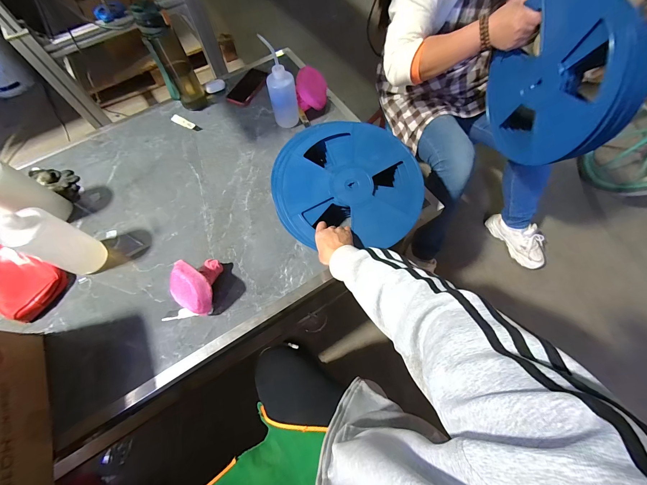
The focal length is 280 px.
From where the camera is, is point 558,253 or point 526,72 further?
point 558,253

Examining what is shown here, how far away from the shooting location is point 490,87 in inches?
28.13

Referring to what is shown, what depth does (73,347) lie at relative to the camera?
610 mm

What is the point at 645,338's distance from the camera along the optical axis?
40.06 inches

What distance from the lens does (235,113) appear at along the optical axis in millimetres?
888

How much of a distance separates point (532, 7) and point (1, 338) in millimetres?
1207

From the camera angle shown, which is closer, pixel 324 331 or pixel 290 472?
pixel 290 472

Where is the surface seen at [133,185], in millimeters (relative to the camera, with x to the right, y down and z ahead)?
(-524, -157, 782)

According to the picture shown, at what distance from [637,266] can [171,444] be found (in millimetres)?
1898

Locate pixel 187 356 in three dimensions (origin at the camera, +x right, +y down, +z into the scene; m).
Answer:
(-0.281, 0.236, 0.584)

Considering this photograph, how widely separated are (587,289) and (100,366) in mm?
1589

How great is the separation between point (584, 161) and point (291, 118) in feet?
4.357

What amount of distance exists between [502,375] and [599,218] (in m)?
1.479

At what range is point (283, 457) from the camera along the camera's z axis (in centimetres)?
57.2

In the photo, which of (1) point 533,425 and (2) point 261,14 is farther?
(2) point 261,14

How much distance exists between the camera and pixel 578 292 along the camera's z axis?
111.8 cm

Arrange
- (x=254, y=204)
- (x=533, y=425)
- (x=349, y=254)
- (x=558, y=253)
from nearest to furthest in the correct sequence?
(x=533, y=425), (x=349, y=254), (x=254, y=204), (x=558, y=253)

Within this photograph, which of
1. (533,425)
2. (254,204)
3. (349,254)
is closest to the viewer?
(533,425)

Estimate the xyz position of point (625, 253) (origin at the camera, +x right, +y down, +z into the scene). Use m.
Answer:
(1.255, 0.044, 1.178)

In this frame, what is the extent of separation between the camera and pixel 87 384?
0.599 meters

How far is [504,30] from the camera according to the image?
60.1cm

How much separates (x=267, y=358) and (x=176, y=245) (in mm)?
358

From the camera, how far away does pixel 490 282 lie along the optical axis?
1.130 meters
